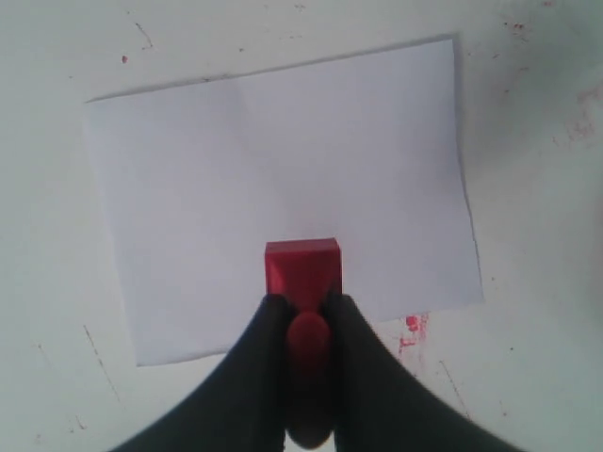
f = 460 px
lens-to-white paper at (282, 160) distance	18.3 centimetres
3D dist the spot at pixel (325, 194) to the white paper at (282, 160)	2.2 centimetres
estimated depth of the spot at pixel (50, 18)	17.7 centimetres
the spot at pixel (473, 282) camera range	18.9 centimetres
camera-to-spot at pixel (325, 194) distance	18.5 centimetres
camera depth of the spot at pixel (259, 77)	18.0 centimetres
